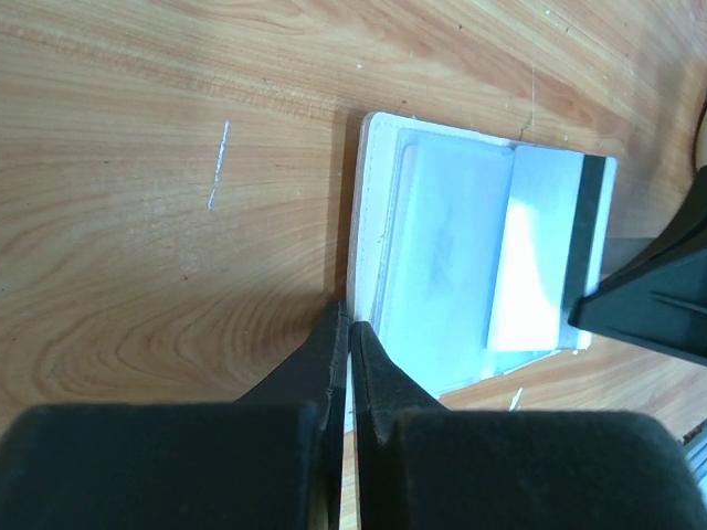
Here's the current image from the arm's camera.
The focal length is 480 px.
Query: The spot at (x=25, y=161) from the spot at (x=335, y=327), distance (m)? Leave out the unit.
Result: 0.080
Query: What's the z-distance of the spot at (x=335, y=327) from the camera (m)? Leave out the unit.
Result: 0.132
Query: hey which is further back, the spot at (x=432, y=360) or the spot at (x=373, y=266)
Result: spot at (x=432, y=360)
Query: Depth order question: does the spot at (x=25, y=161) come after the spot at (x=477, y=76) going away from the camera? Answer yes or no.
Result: no
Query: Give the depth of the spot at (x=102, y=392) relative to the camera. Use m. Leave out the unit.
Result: 0.110
